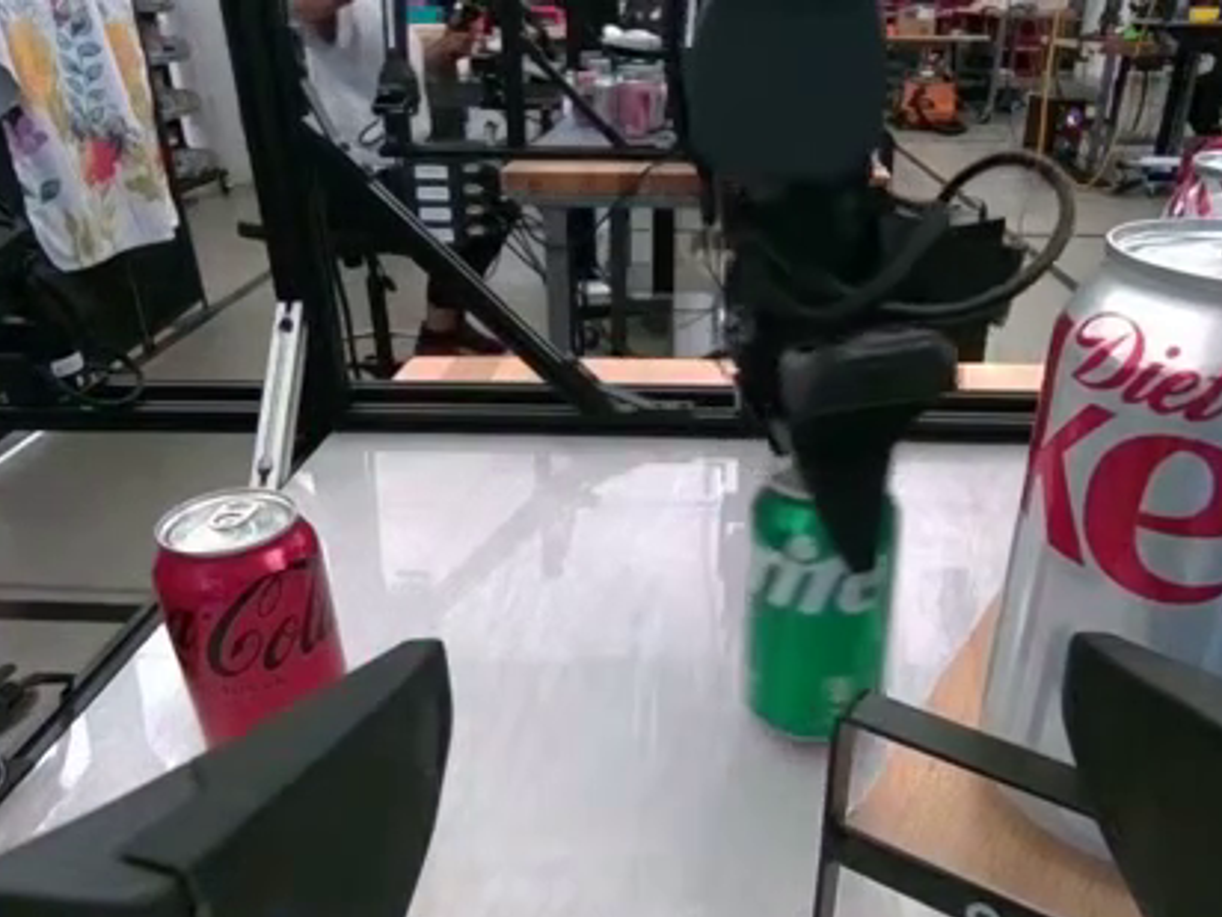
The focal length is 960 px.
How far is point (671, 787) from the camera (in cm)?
44.7
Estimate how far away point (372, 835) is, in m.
0.085
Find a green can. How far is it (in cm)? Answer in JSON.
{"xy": [814, 606], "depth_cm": 40.5}
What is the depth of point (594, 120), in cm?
251.3
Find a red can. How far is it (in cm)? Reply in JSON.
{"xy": [241, 580], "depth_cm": 38.1}
